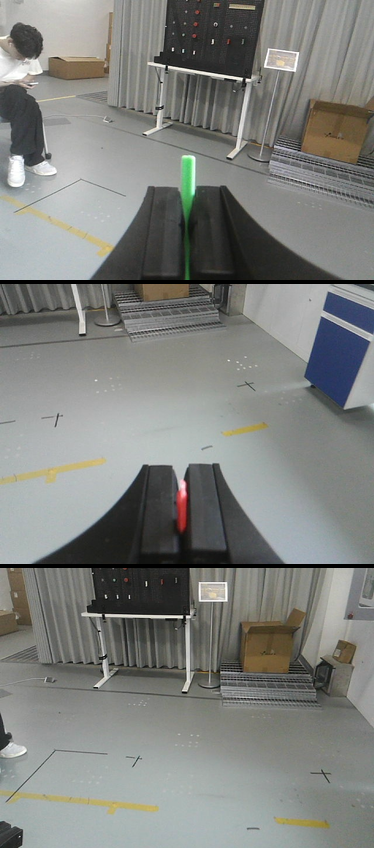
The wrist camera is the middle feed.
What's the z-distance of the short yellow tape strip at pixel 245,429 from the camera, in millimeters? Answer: 1656 mm
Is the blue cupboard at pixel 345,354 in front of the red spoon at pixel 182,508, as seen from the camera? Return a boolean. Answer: false
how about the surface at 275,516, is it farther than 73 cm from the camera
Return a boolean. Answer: true
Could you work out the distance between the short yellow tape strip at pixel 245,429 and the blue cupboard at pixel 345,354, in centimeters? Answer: 67.6 cm
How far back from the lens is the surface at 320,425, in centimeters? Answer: 168.3 cm
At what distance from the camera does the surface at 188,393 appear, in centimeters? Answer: 196.0 cm
